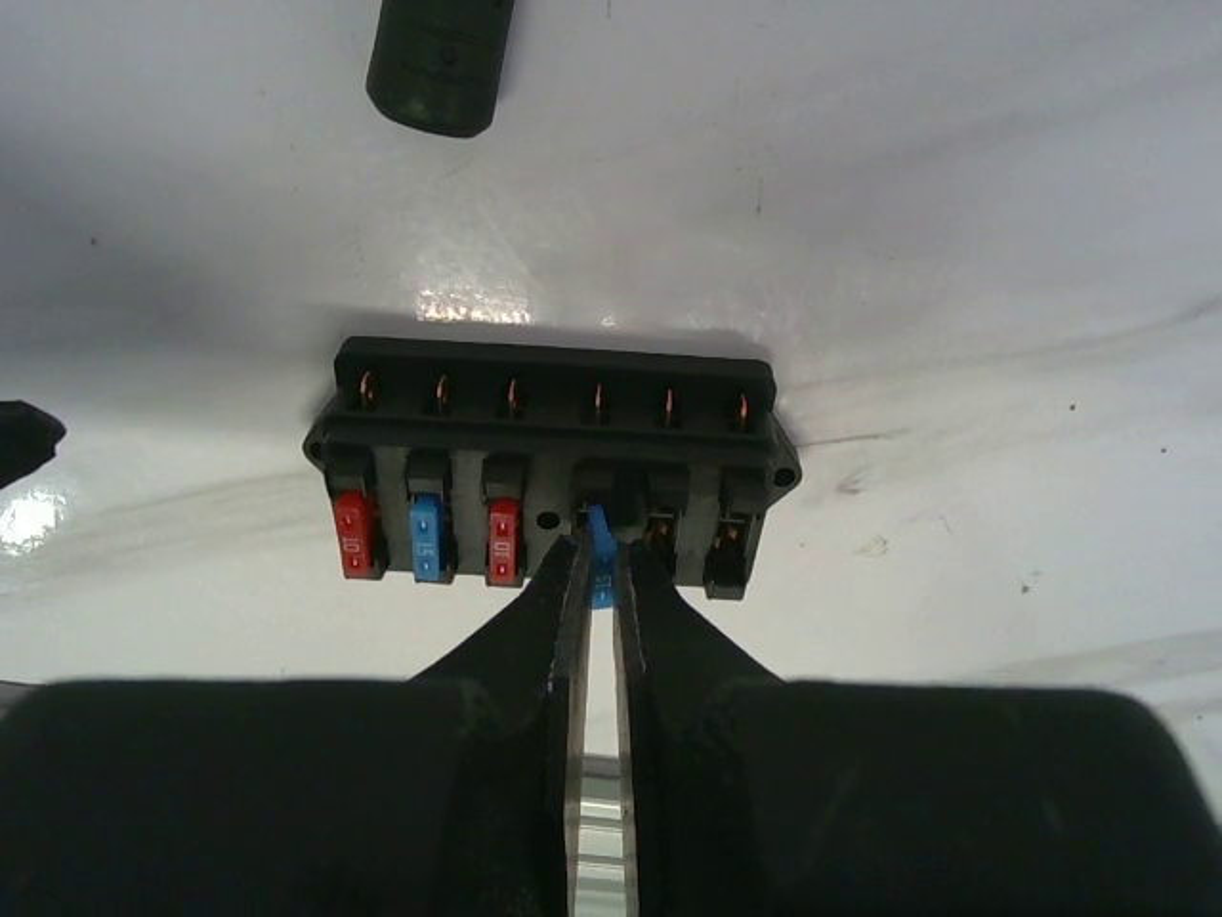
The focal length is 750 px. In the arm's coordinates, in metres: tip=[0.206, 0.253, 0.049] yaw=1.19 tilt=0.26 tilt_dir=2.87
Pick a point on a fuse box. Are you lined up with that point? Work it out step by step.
Fuse box: pixel (556, 459)
Where the gripper would land: (589, 530)
Gap right in the picture ≈ -0.007 m
Gap up in the picture ≈ 0.014 m
Picture right, in the arm's axes = (cos(yaw), sin(yaw)) = (cos(1.19), sin(1.19)) = (0.372, 0.928)
Picture up, in the arm's axes = (-sin(yaw), cos(yaw)) = (-0.928, 0.372)
Move = gap right * picture right + gap up * picture up = -0.007 * (0.372, 0.928) + 0.014 * (-0.928, 0.372) = (-0.016, -0.001) m
New position = tip + move = (0.206, 0.253) + (-0.016, -0.001) = (0.190, 0.252) m
Distance to move = sqrt((-0.016)^2 + (-0.001)^2) = 0.016 m
Lined up (within 0.02 m)? 0.016 < 0.02, so yes
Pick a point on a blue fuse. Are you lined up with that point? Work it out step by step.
Blue fuse: pixel (598, 543)
Where the gripper would land: (589, 530)
Gap right in the picture ≈ 0.002 m
Gap up in the picture ≈ 0.008 m
Picture right, in the arm's axes = (cos(yaw), sin(yaw)) = (cos(1.19), sin(1.19)) = (0.372, 0.928)
Picture up, in the arm's axes = (-sin(yaw), cos(yaw)) = (-0.928, 0.372)
Move = gap right * picture right + gap up * picture up = 0.002 * (0.372, 0.928) + 0.008 * (-0.928, 0.372) = (-0.007, 0.005) m
New position = tip + move = (0.206, 0.253) + (-0.007, 0.005) = (0.199, 0.258) m
Distance to move = sqrt((-0.007)^2 + 0.005^2) = 0.009 m
Lined up (within 0.02 m)? 0.009 < 0.02, so yes
